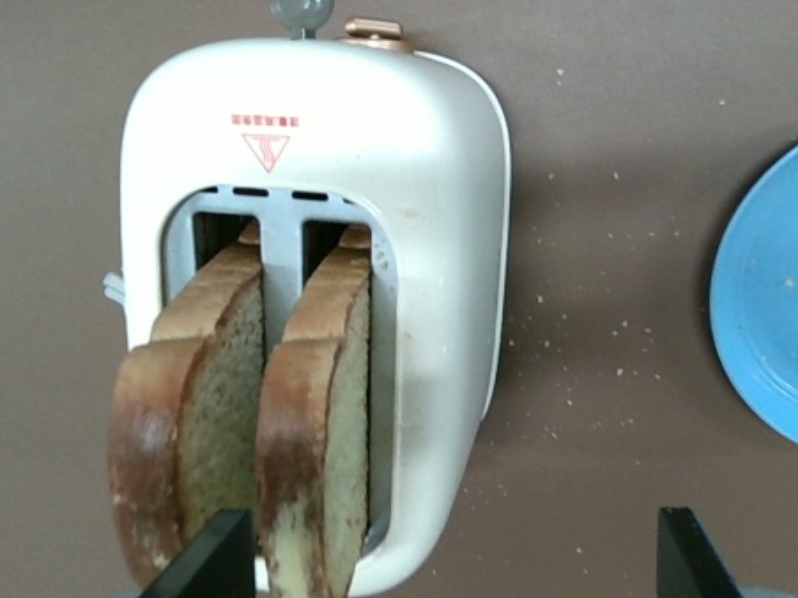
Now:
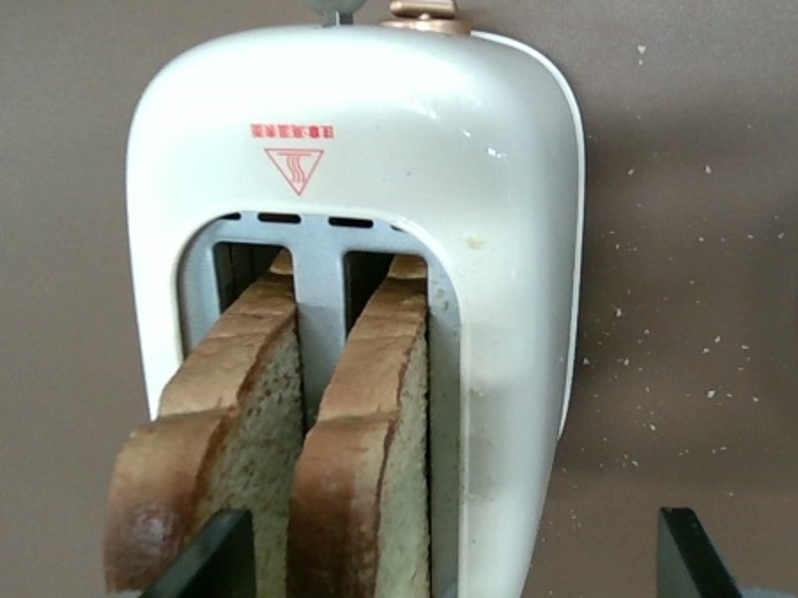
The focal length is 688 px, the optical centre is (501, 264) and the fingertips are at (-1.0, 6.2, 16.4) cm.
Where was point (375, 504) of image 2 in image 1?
[326, 398]
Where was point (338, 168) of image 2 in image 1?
[301, 151]
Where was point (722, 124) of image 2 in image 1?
[628, 138]
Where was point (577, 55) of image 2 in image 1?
[506, 75]
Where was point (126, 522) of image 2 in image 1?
[128, 416]
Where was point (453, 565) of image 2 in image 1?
[387, 490]
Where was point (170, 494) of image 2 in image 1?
[163, 393]
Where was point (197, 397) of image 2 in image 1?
[182, 326]
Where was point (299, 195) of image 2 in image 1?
[269, 172]
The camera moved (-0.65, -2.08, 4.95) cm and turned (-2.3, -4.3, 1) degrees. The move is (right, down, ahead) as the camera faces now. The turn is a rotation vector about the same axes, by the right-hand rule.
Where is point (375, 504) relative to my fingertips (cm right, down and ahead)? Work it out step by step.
Same point in image 1: (326, 398)
Lens distortion: small
With the camera's turn undone = (326, 398) rotated by (2.3, 4.3, -1) degrees = (383, 370)
Disparity in y = 370 - 504 = -134 px
Pixels from centre = 370 - 264 = 106 px
Depth = (focal length * move down - pixels from centre * move ahead) / disparity = (688 * (-2.08) - 106 * 4.95) / (-134) = (-1431.04 - 524.7) / (-134) = -1955.74 / (-134) = 14.6 cm
Right of the camera = (x - centre x) * depth / focal length = (375 - 501) * 14.6 / 688 = -2.7 cm
Down from the camera = (y - centre y) * depth / focal length = (504 - 264) * 14.6 / 688 = 5.1 cm
Offset = (right, down, depth) - fingertips = (-2.7, 5.1, 14.6) - (-1.0, 6.2, 16.4) = (-1.7, -1.1, -1.8) cm
Between the fingers? maybe
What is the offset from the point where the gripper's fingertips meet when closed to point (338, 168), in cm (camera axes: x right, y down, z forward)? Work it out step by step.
Same point in image 1: (301, 151)
Lens distortion: small
With the camera's turn undone = (301, 151) rotated by (2.3, 4.3, -1) degrees = (353, 128)
Disparity in y = 128 - 168 = -40 px
Pixels from centre = 128 - 264 = -136 px
Depth = (focal length * move down - pixels from centre * move ahead) / disparity = (688 * (-2.08) - (-136) * 4.95) / (-40) = (-1431.04 - (-673.2)) / (-40) = -757.84 / (-40) = 18.9 cm
Right of the camera = (x - centre x) * depth / focal length = (338 - 501) * 18.9 / 688 = -4.5 cm
Down from the camera = (y - centre y) * depth / focal length = (168 - 264) * 18.9 / 688 = -2.6 cm
Offset = (right, down, depth) - fingertips = (-4.5, -2.6, 18.9) - (-1.0, 6.2, 16.4) = (-3.5, -8.8, 2.5) cm
Between the fingers? no
